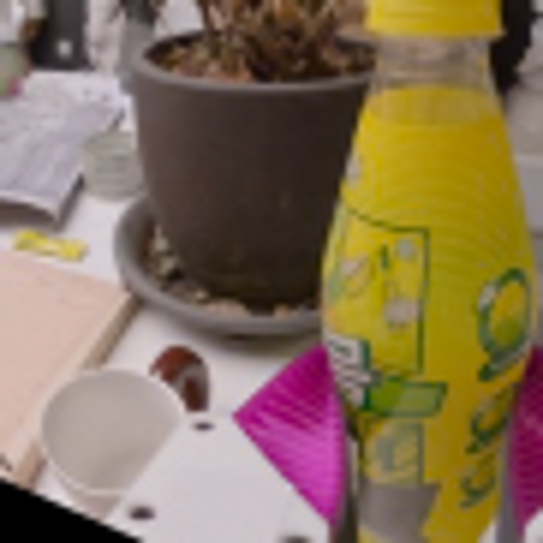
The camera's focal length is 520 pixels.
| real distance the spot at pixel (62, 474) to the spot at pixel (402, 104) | 23 centimetres |
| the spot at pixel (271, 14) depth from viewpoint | 35 centimetres |
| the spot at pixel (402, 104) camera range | 9 centimetres |
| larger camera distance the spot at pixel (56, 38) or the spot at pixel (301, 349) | the spot at pixel (56, 38) |
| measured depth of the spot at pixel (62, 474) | 22 centimetres |
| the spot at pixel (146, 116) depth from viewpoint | 38 centimetres |
